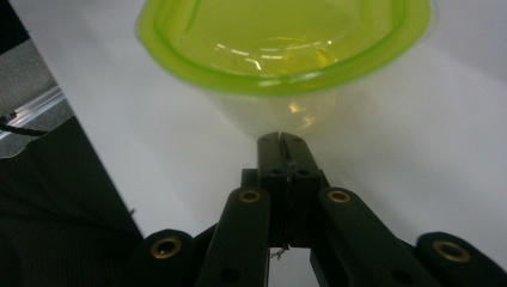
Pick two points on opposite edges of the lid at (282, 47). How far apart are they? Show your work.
Physical size ≈ 16.8 cm
Edge pixels: (146, 47), (407, 47)
Size in the image = 407 − 146 = 261 px
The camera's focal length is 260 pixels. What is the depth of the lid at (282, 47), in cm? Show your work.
Distance = focal length × physical size / size in the image = 260 × 16.8 / 261 = 16.7 cm
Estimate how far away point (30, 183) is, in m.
0.23
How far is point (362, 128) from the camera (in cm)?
13.5
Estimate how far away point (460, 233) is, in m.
0.11
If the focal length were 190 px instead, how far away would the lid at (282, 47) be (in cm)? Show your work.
Distance = focal length × physical size / size in the image = 190 × 16.8 / 261 = 12.2 cm
